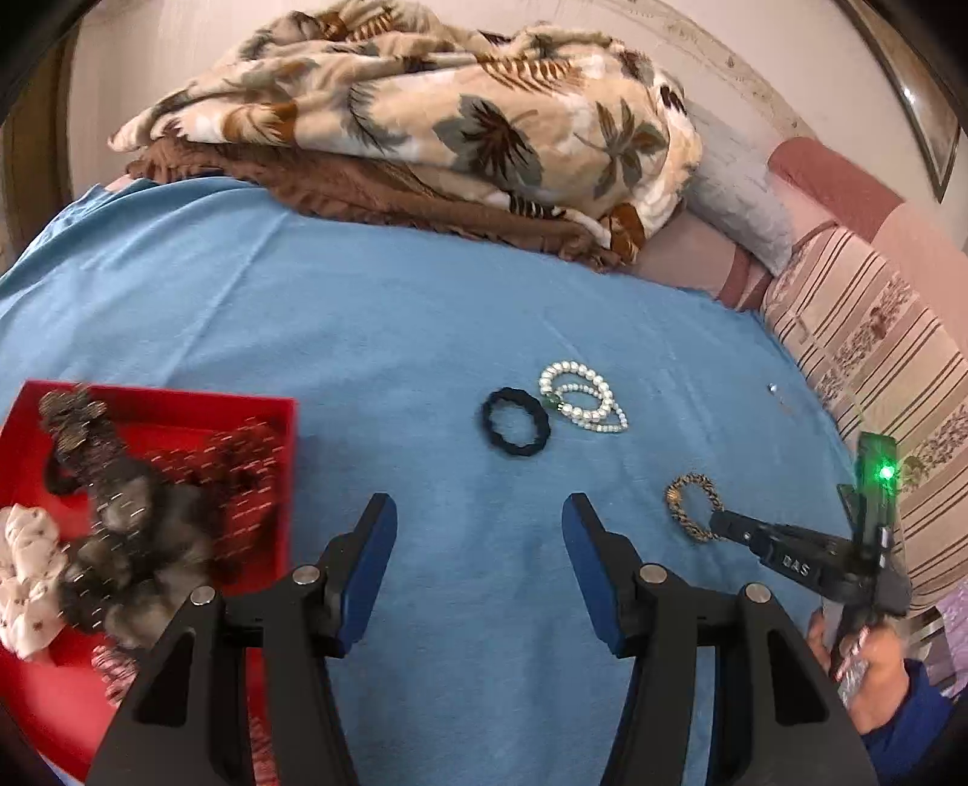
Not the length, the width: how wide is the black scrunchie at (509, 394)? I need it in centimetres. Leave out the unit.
5.3
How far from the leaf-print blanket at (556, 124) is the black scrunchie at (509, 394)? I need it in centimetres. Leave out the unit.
35.0
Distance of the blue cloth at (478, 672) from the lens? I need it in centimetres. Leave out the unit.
15.4
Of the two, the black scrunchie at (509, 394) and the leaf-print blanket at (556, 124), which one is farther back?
leaf-print blanket
